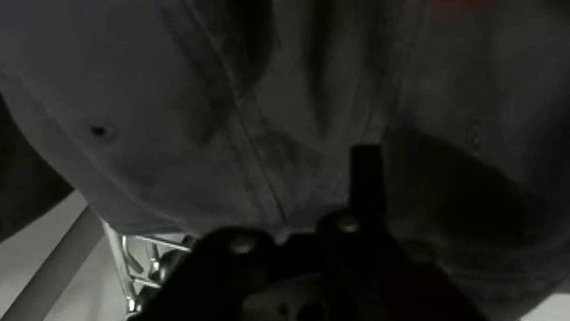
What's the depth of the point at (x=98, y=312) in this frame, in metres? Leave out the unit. 0.79
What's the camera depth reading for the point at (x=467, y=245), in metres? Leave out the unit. 0.15
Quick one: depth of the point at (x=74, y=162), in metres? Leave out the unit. 0.19
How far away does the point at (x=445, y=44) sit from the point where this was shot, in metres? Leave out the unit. 0.14
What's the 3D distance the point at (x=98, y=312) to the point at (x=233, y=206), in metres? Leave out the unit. 0.66
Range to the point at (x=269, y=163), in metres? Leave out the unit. 0.17
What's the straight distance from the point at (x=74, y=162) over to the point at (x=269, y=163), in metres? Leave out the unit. 0.06
